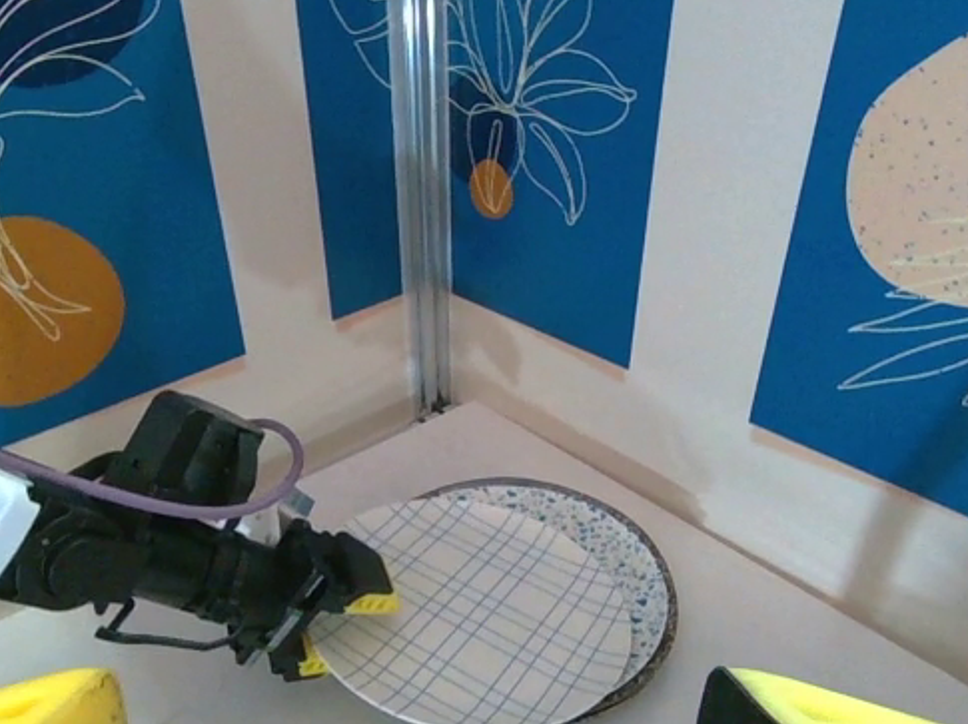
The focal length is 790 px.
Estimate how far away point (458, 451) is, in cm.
86.0
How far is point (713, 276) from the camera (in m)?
0.633
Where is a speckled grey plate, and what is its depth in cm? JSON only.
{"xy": [587, 519], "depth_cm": 69.6}
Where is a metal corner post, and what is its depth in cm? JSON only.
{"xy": [422, 64], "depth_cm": 77.0}
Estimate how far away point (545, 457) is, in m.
0.841
